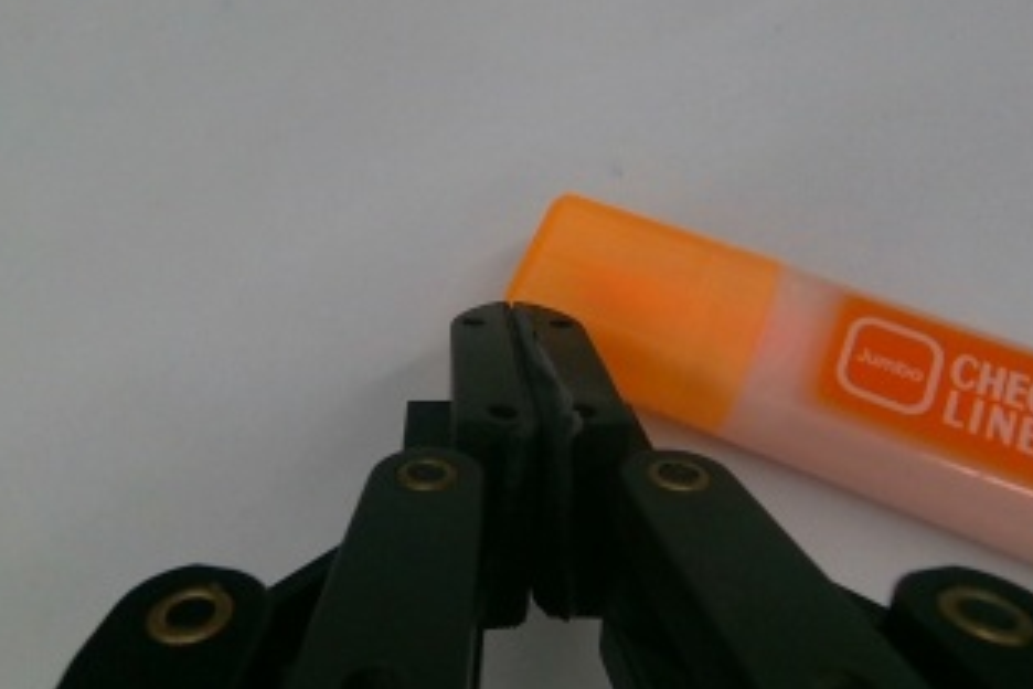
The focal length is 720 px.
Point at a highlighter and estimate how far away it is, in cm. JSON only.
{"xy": [965, 428], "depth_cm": 10.0}
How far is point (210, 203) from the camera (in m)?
0.153
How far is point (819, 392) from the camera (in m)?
0.105
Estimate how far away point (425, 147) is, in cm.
15.0
